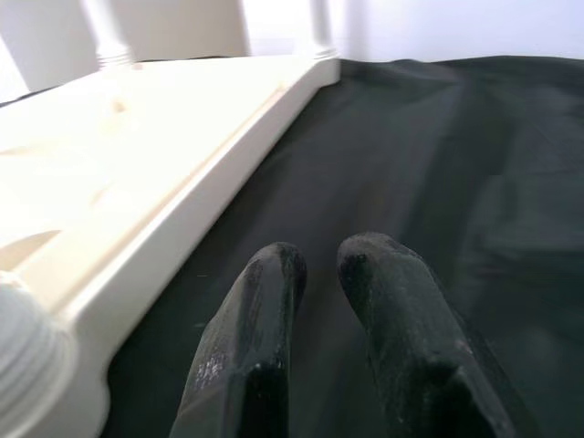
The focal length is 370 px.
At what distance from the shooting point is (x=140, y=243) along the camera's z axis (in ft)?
0.528

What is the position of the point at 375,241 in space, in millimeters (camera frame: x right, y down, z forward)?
(20, 6, 87)

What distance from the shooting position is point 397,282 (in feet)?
0.229

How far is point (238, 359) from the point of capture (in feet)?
0.193

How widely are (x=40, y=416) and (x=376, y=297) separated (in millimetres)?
106

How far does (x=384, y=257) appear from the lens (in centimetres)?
7.8

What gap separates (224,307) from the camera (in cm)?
7.3

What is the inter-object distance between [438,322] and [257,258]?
40mm

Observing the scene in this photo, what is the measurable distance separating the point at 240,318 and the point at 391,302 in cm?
2.8

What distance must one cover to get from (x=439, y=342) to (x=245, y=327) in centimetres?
3.2

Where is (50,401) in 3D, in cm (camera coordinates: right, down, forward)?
(-7.2, 5.6, 11.1)

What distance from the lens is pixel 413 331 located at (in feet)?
0.201

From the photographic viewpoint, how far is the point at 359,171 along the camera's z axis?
26.6 cm

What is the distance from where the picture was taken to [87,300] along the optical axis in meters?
0.139

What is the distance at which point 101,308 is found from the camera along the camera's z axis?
0.469 feet

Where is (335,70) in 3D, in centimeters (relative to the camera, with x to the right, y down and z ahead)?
(5.1, -16.9, 43.4)
